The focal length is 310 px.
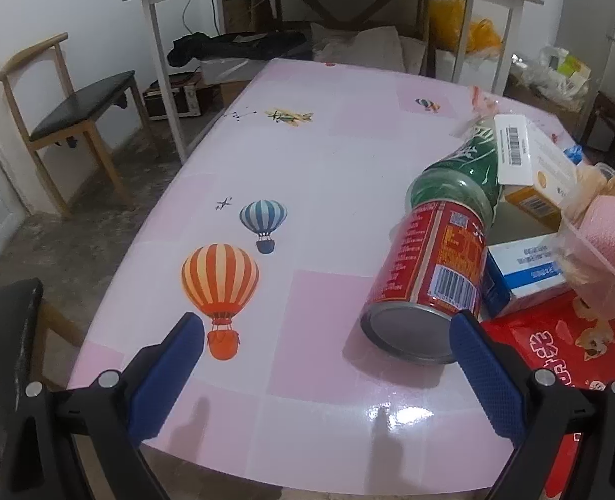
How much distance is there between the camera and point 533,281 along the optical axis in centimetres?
16.8

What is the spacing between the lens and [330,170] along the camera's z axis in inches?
12.09

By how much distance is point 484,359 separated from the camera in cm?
7.8

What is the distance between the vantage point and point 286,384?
0.17 metres

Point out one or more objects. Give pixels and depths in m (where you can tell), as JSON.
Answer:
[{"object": "red can", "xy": [432, 282], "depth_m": 0.140}, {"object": "red snack bag", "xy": [592, 363]}]

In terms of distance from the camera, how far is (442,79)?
4.301 ft

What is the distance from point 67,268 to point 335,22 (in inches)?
65.42

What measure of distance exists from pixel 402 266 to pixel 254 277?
112 mm

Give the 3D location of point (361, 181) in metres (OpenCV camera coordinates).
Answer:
(0.053, -0.067, 0.295)

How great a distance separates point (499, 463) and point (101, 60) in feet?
5.33

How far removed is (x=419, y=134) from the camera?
1.176 feet

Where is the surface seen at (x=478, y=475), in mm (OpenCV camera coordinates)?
(96, 135, 124)

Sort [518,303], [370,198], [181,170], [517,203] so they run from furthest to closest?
[181,170], [370,198], [517,203], [518,303]

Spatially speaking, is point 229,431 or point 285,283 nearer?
point 229,431

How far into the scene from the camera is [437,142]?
34.7 cm

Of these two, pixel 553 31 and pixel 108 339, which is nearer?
pixel 108 339

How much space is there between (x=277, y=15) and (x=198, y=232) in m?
1.88

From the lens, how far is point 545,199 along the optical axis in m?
0.18
